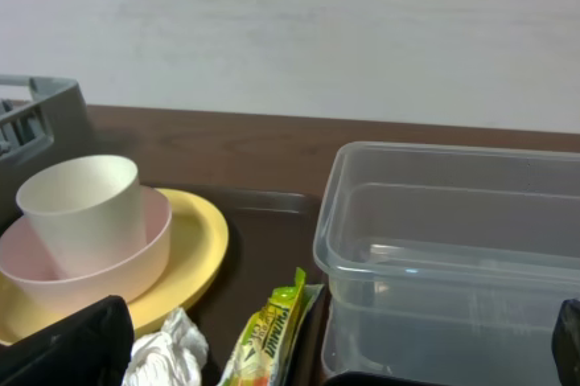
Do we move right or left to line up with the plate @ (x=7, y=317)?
Hmm, left.
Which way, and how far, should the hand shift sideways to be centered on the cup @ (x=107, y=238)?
That's 15.4 cm left.
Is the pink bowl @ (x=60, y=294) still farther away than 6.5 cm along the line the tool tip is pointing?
yes
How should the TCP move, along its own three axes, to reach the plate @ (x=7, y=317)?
In the end effector's frame, the offset from the fingertips to the plate @ (x=7, y=317) is 23.7 cm left, 14.5 cm down and 16.1 cm forward.
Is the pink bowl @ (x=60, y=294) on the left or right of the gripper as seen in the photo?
Pretty sure it's left.
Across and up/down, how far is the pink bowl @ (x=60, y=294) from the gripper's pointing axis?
Move the gripper 18.6 cm left and 11.7 cm down.
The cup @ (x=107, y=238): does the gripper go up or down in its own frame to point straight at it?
In the gripper frame, the vertical direction toward the cup @ (x=107, y=238) is down.
